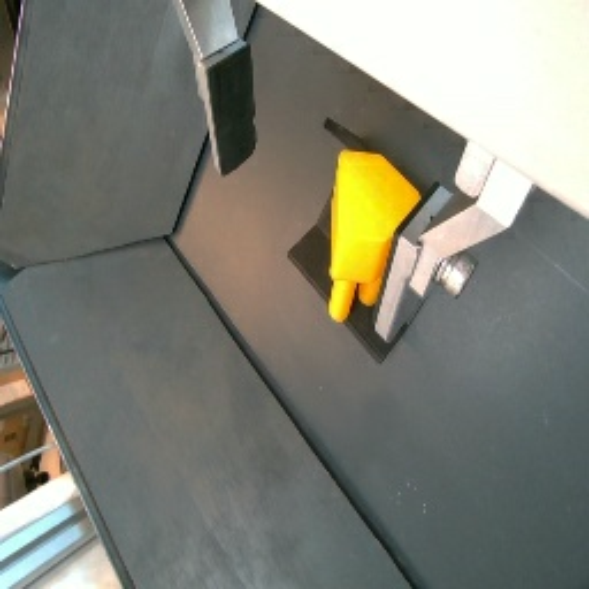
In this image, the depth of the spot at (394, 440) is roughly 35.2 cm.
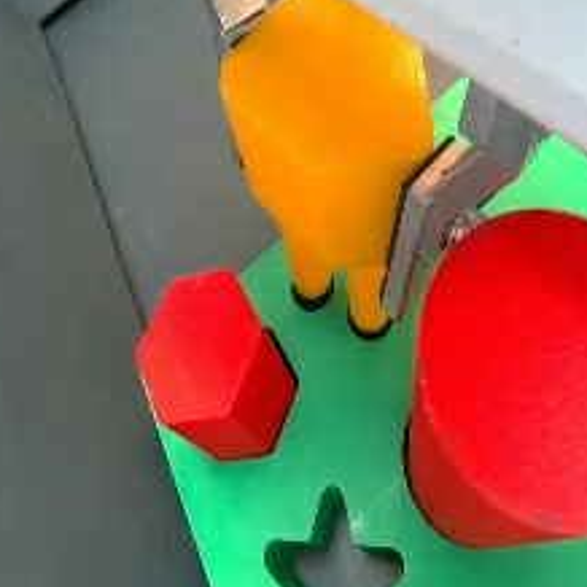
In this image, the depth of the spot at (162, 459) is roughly 23.4 cm.
